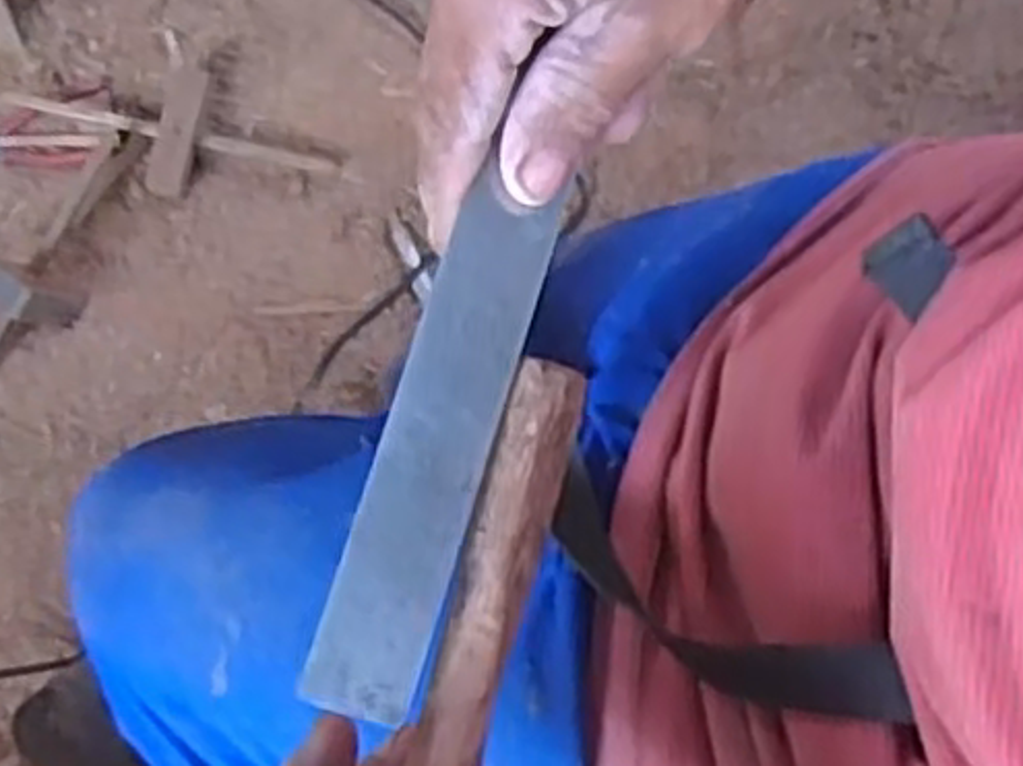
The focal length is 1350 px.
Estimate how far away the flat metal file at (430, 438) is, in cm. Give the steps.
Edges: (519, 205), (349, 716)
Real span ≈ 13.7 cm
Span in the image = √((519 - 349)² + (716 - 205)²) = 539 px
Distance from the camera = focal length · real span / span in the image = 1350 · 13.7 / 539 = 34.3 cm
